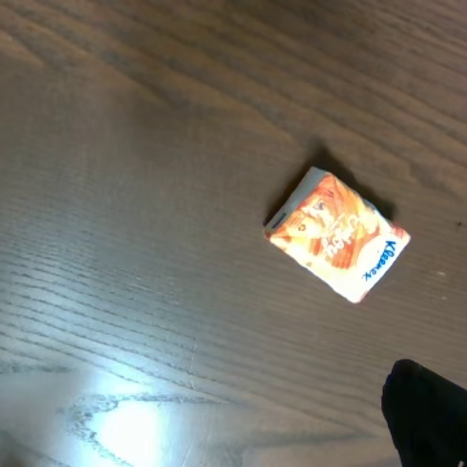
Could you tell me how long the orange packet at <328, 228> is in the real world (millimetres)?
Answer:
Roughly 73 millimetres at its longest.
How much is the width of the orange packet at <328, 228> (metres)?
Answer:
Around 0.052 metres across.
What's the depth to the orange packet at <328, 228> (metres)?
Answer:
Roughly 0.247 metres from the viewpoint.
